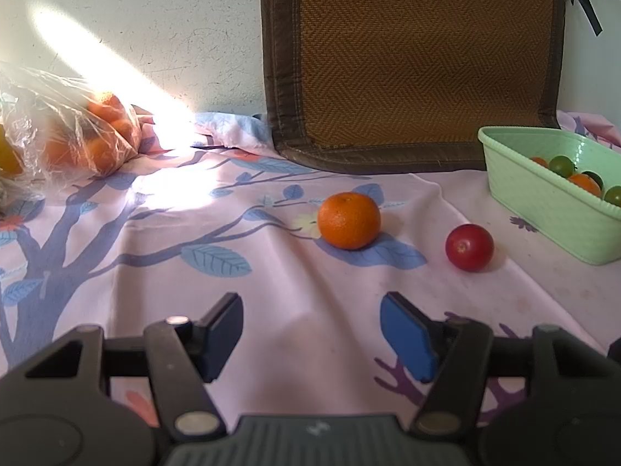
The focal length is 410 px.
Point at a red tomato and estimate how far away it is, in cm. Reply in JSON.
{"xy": [467, 244], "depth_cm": 22.5}
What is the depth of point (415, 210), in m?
0.29
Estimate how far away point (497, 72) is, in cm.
43.5
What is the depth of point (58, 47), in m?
0.32
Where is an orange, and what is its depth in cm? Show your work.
Position in the image: (349, 219)
Edge pixels: (317, 220), (380, 220)
Size in pixels = 380 − 317 = 63 px
Physical size ≈ 3.8 cm
Distance from the camera = focal length × physical size / size in pixels = 410 × 3.8 / 63 = 24.7 cm
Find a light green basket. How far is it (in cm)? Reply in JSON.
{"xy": [596, 231], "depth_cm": 23.0}
